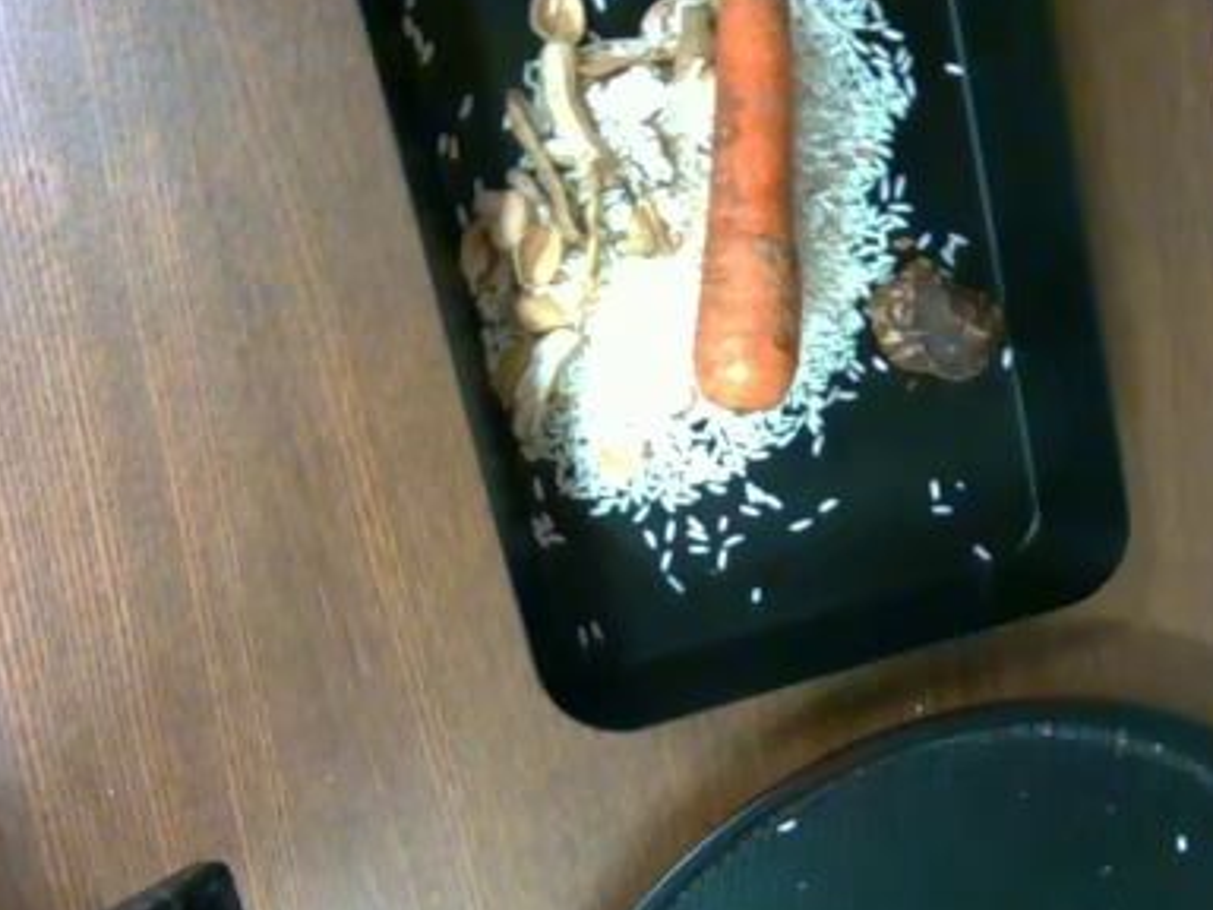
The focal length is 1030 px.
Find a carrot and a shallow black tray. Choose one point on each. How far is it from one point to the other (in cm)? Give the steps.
Carrot: pixel (747, 317), depth ≈ 27.9 cm
Shallow black tray: pixel (882, 586), depth ≈ 34.4 cm
Gap across the image ≈ 8.7 cm
Depth gap = 34.4 − 27.9 = 6.5 cm
Straight-line distance = √(gap across the image² + depth gap²) = √(8.7² + 6.5²) = 10.9 cm
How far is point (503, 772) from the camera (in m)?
0.325
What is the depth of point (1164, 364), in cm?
35.9
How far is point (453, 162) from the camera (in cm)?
29.4
